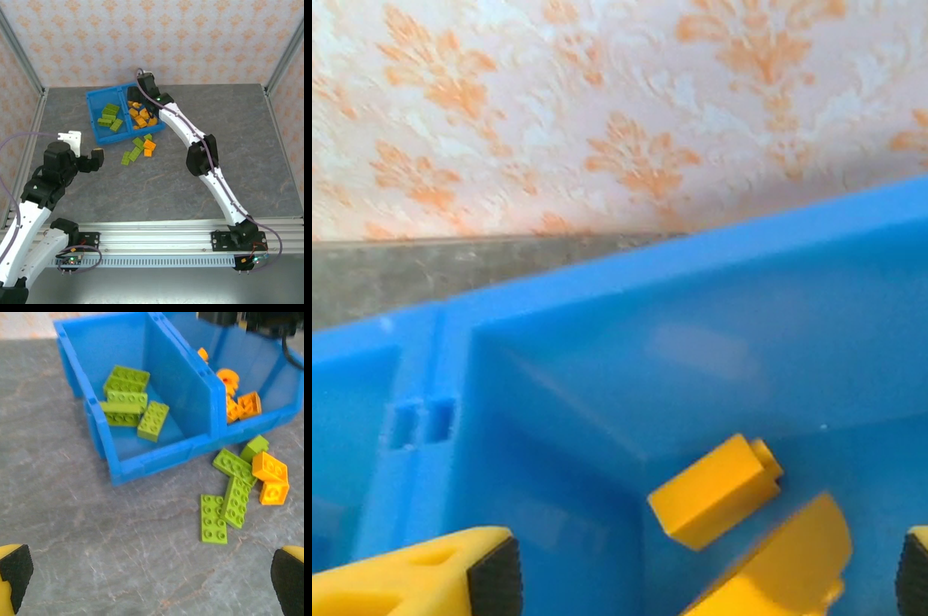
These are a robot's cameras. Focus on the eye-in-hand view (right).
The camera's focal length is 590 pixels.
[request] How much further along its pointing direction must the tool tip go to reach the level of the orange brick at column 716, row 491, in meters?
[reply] 0.083
